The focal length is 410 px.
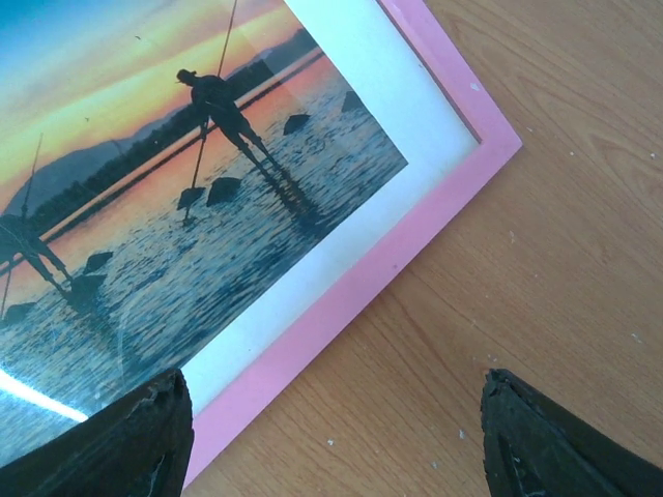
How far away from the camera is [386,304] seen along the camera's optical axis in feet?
0.793

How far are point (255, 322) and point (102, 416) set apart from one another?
158 millimetres

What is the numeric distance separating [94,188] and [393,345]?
0.630 ft

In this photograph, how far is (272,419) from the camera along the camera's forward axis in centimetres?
21.6

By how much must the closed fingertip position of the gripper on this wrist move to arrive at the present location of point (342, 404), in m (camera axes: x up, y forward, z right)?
(-0.054, 0.127, 0.005)

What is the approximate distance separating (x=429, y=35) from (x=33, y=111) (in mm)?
265

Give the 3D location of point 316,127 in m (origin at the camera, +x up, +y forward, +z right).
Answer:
(0.073, 0.250, -0.009)

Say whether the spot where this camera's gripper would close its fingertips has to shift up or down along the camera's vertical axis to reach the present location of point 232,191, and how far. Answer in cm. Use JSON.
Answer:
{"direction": "up", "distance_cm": 6.4}

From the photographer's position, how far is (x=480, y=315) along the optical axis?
9.80 inches

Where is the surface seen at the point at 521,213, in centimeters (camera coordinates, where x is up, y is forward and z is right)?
(2.2, 27.2, 12.8)

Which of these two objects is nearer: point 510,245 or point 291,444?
point 291,444

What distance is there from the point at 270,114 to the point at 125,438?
0.222 m

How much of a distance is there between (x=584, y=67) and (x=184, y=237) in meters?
0.325

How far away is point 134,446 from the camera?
0.069 m

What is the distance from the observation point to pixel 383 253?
0.248 metres

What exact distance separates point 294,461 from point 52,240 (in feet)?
0.575

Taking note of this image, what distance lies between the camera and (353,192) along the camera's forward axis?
0.248 m

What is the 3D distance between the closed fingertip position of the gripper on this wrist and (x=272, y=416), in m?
0.138

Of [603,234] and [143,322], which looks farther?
[603,234]

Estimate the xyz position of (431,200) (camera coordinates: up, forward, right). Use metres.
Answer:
(0.030, 0.262, 0.065)

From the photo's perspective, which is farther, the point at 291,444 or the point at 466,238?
the point at 466,238

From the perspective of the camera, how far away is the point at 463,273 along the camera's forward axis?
0.835ft

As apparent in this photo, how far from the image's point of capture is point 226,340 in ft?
0.717

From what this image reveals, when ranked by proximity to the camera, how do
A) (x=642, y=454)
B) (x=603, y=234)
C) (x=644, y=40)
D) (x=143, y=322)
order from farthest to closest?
(x=644, y=40) > (x=603, y=234) > (x=642, y=454) > (x=143, y=322)

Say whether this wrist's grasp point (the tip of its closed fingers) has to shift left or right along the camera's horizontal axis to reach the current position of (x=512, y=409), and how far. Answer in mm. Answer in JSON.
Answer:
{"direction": "right", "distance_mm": 34}

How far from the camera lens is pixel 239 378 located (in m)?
0.217

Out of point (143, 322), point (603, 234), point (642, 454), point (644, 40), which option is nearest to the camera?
point (143, 322)
